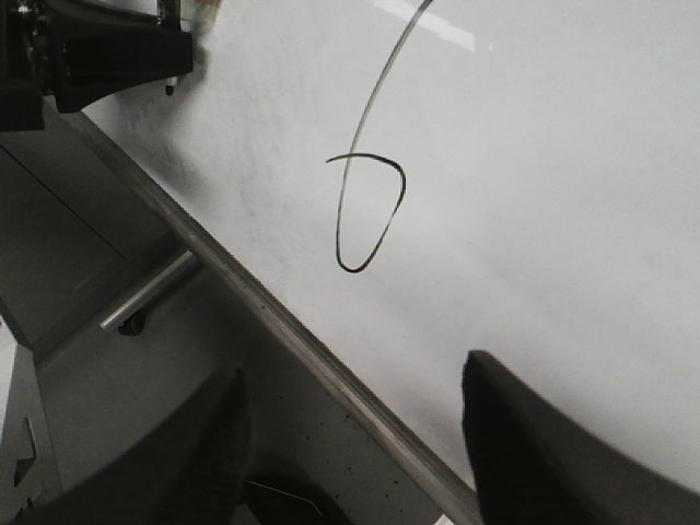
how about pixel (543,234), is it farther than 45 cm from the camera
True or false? False
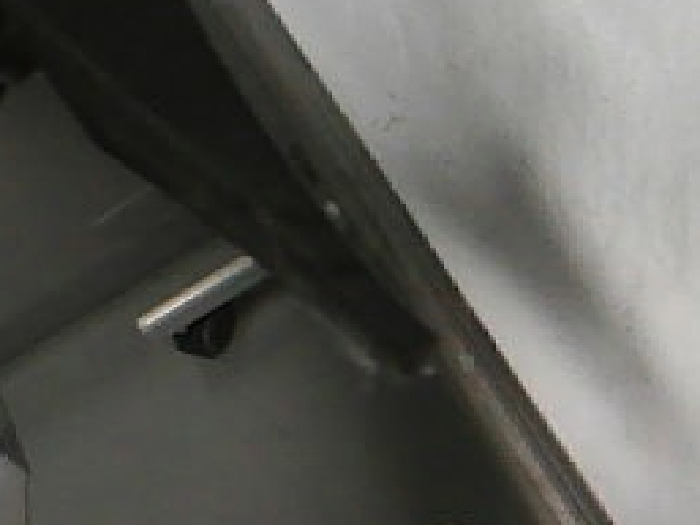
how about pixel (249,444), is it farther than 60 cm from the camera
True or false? True
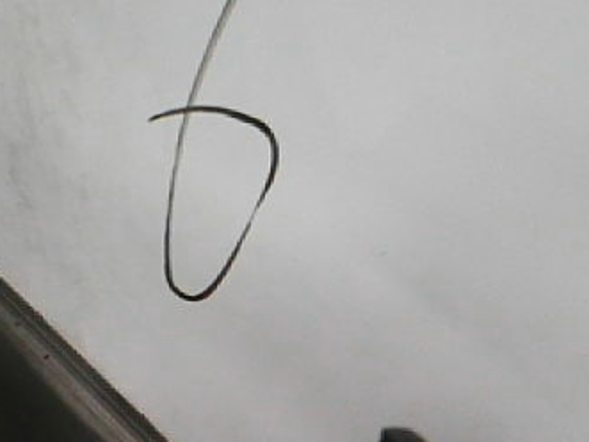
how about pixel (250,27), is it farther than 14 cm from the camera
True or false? True
